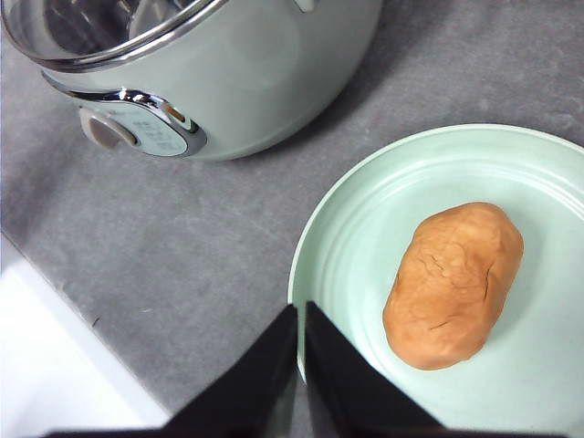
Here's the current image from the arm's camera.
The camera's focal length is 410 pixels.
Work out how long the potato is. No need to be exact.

around 9 cm

